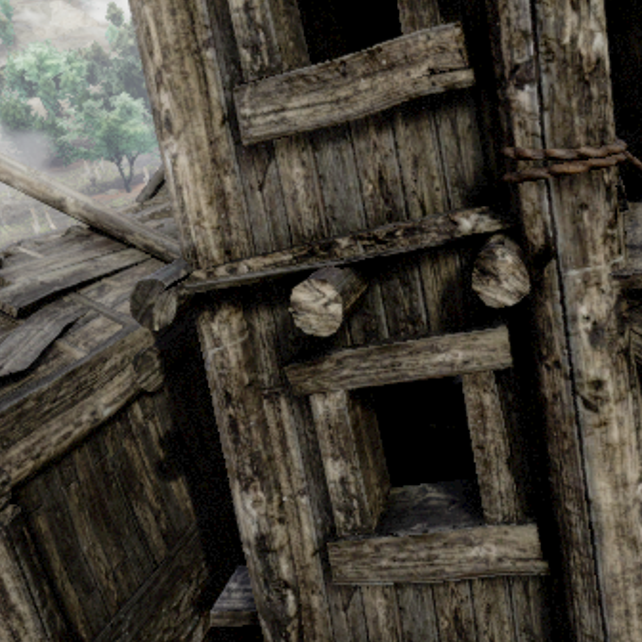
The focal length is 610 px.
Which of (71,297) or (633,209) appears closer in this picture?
(633,209)

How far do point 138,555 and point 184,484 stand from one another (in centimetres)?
108

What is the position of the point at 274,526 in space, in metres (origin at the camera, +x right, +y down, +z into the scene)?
(-0.27, 1.31, 4.29)

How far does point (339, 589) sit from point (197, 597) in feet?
18.8

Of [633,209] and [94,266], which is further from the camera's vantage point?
[94,266]

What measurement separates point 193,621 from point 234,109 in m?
7.93

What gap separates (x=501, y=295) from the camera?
9.72 feet

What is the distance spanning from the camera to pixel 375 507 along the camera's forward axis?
4090 mm

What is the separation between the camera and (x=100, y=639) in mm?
7913

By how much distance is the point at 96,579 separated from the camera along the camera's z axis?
7989mm

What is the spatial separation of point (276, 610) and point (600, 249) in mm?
3272

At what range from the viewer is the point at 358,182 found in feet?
11.0

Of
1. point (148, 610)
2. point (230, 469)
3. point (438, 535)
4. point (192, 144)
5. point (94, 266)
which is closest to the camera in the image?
point (192, 144)

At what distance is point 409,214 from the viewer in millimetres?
3329

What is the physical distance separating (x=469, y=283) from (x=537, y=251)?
1.72 feet

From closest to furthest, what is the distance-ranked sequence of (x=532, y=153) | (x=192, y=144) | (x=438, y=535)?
(x=532, y=153), (x=192, y=144), (x=438, y=535)

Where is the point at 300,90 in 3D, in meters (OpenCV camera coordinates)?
(-0.10, -1.25, 3.21)

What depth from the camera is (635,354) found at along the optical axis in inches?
116

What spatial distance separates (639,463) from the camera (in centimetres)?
310

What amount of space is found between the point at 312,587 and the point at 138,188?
220ft

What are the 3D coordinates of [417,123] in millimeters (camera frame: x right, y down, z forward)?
(520, -1066, 3135)

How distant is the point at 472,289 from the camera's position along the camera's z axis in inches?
131

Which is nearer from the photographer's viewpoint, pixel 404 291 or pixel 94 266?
pixel 404 291
